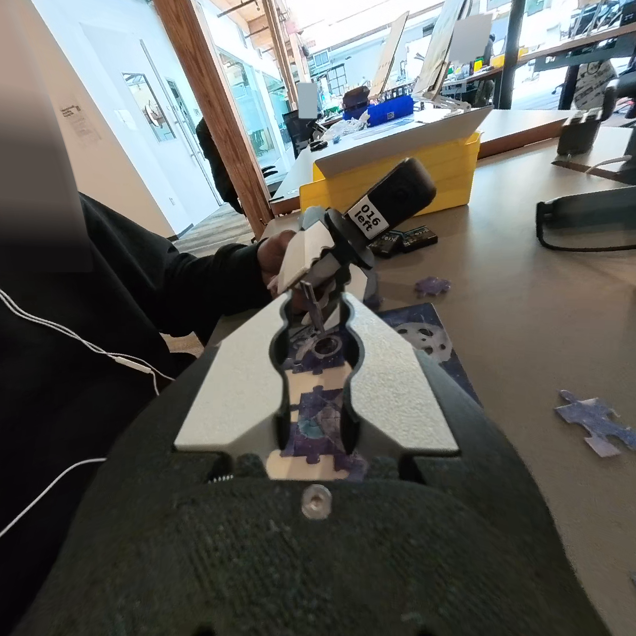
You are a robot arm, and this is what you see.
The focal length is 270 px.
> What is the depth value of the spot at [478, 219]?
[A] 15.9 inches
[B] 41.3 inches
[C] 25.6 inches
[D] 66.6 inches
A
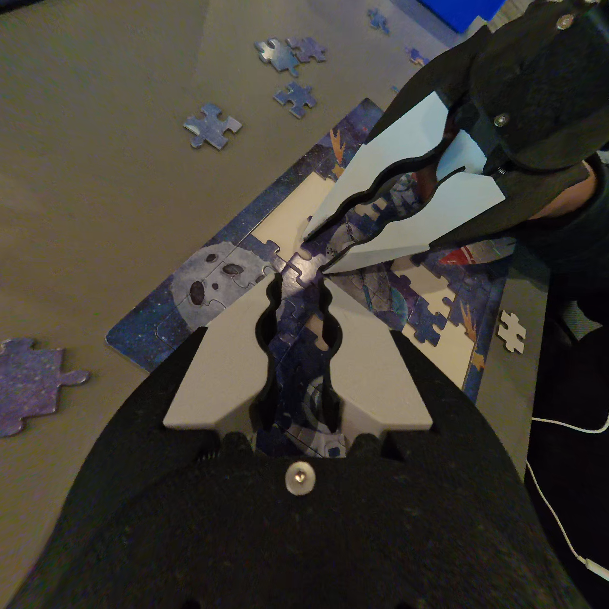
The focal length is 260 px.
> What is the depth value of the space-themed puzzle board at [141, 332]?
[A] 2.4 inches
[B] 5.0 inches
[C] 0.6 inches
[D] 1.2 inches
B
